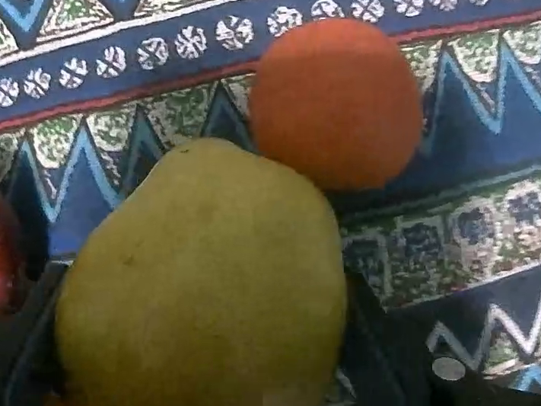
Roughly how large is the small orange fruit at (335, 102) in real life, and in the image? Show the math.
Physical span ≈ 4.0 cm
Endpoints: (335, 19), (335, 189)
Span in the image = 189 - 19 = 170 px
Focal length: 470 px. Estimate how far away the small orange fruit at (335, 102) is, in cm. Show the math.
Distance from the camera = focal length × physical span / span in the image = 470 × 4.0 / 170 = 11.1 cm
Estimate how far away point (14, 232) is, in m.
0.123
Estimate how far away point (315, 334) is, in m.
0.082
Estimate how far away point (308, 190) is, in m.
0.093
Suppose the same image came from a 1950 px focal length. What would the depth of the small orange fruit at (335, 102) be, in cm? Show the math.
Distance from the camera = focal length × physical span / span in the image = 1950 × 4.0 / 170 = 45.9 cm
